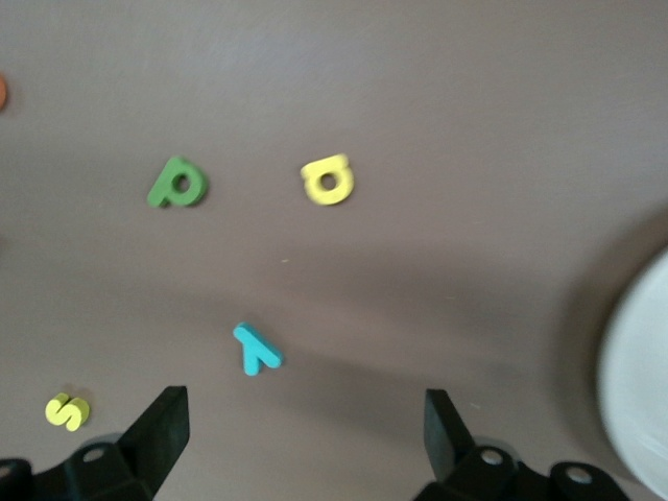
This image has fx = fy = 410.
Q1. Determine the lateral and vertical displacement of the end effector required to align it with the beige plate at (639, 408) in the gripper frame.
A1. 19.4 cm to the right / 4.3 cm down

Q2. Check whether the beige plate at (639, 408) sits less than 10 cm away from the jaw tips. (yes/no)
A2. no

